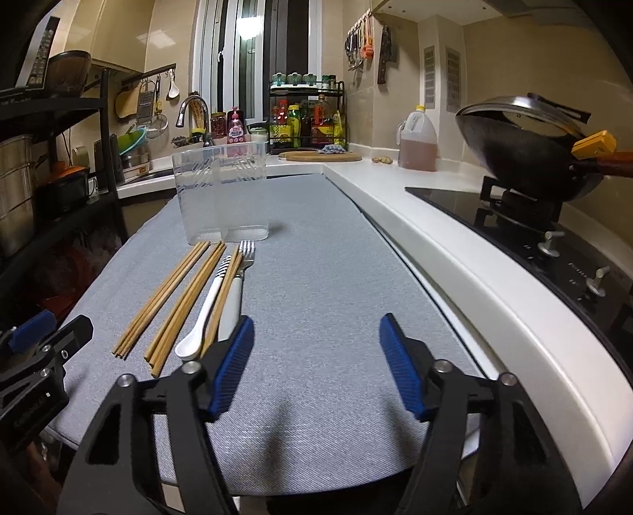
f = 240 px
Operator: How far does the camera sit from the point at x=240, y=163? Tell me briefly.
Robot: Estimated at 12.8 inches.
Operator: How far does the camera sit from the point at x=243, y=424? Tell me briefly.
Robot: Estimated at 5.2 inches.
Operator: How far does the camera sit from the point at x=427, y=224? Tell me briefly.
Robot: Estimated at 11.9 inches.
Operator: How far does the camera sit from the point at x=350, y=215? Tell me briefly.
Robot: Estimated at 18.4 inches.
Operator: How far does the camera sit from the point at x=296, y=352? Tell me briefly.
Robot: Estimated at 7.6 inches.
Operator: How far does the camera sit from the point at x=496, y=382? Tell me briefly.
Robot: Estimated at 2.4 inches.
